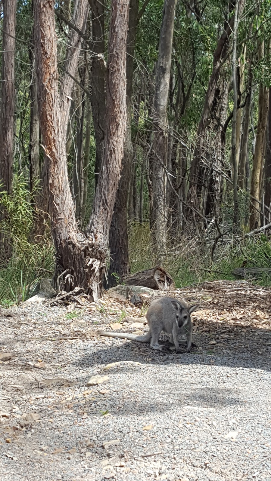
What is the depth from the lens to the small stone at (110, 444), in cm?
376.4
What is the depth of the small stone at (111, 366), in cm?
571.1
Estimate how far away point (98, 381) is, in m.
5.188
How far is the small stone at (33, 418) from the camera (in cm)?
448.4
